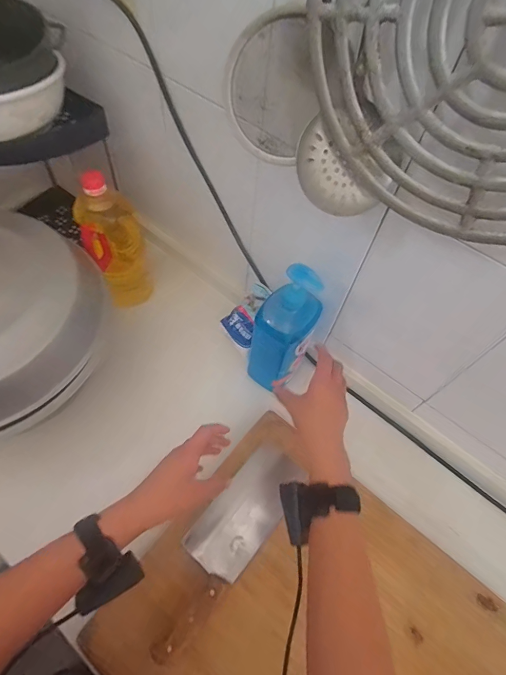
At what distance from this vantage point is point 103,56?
0.685 metres

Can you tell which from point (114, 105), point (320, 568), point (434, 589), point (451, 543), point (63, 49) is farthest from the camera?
point (451, 543)

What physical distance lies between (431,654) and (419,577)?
0.094m

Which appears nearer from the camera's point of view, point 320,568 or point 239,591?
point 320,568

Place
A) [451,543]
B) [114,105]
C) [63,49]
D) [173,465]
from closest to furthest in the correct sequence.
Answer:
1. [173,465]
2. [63,49]
3. [114,105]
4. [451,543]

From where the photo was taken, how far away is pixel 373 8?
12.12 inches

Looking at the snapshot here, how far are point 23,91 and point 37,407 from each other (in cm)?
43.4

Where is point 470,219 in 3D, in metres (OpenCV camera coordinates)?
(0.212, -0.115, 0.373)

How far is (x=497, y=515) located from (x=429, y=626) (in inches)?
16.40

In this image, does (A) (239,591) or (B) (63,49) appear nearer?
(A) (239,591)

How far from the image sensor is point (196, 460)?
1.580 feet

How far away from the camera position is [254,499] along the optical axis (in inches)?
24.35

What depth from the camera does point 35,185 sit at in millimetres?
879

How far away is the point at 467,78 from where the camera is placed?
0.306 meters

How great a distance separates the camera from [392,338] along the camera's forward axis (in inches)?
24.65

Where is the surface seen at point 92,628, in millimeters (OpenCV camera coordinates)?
(-227, 409, 537)

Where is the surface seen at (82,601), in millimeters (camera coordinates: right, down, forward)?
(-183, 284, 411)

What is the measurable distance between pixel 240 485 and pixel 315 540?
249 millimetres

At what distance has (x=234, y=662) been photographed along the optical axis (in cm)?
50.9

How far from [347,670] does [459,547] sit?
0.699 meters

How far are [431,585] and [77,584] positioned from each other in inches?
20.44

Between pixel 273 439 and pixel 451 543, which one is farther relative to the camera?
pixel 451 543

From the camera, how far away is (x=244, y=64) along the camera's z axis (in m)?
0.397
